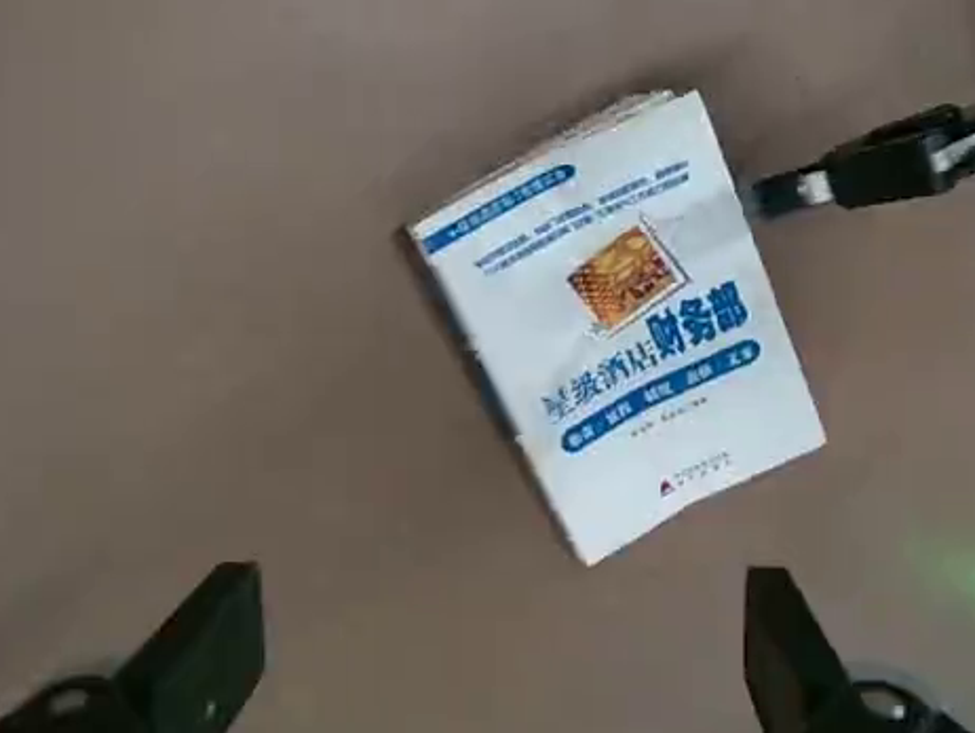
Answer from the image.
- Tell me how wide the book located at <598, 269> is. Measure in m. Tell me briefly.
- Edge to edge, the book located at <598, 269> spans 0.169m.
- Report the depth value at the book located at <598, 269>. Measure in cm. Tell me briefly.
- Along the camera's viewing axis, the book located at <598, 269> is 45.6cm out.
